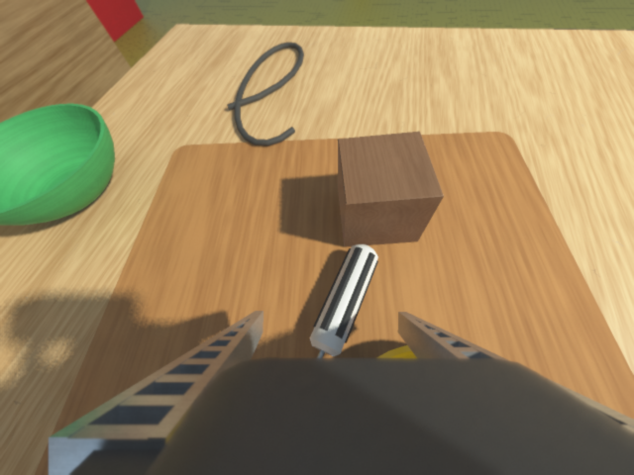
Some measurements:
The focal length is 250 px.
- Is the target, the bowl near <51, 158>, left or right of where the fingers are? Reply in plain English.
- The bowl near <51, 158> is positioned to the gripper's left.
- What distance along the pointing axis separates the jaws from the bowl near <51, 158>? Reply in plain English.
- Counting only the direction the gripper points, the bowl near <51, 158> is ahead of the jaw tips by 12.5 centimetres.
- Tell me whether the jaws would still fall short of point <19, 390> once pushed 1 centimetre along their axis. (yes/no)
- Yes
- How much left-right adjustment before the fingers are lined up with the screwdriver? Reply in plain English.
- To be in line with the screwdriver, the fingertips should slide 0.9 centimetres to the right.
